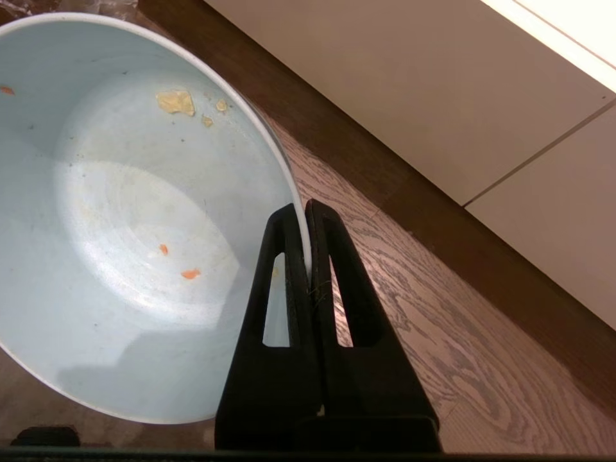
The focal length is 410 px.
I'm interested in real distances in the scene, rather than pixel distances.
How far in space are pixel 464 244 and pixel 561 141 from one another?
1.103 ft

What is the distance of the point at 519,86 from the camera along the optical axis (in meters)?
0.41

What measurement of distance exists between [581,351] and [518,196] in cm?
35.2

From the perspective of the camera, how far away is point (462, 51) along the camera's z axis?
42.6cm

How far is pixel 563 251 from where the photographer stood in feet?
1.82

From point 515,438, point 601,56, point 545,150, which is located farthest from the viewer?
point 515,438

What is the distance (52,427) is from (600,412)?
33.59 inches

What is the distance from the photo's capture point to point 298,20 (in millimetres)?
572

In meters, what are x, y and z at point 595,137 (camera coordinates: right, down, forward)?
(0.257, -0.084, 0.399)

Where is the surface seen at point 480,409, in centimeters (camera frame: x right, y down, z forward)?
(26.7, 28.1, 67.6)

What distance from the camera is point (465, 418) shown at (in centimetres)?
67.1

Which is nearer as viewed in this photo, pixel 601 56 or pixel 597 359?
pixel 601 56

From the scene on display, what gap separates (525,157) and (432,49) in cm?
15.5

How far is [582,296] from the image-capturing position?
0.60 metres

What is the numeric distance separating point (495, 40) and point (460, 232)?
0.41 metres

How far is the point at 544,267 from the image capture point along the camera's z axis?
0.61m

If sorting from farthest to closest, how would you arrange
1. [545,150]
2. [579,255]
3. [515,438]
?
[515,438] > [579,255] > [545,150]

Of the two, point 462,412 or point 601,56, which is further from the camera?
point 462,412

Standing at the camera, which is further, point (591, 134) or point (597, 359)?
point (597, 359)

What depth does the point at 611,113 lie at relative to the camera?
0.37 metres

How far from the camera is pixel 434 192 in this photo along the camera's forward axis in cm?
76.3

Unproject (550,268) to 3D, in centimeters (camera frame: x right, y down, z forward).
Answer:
(33.1, 5.2, 60.5)

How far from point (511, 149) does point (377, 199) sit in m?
0.29
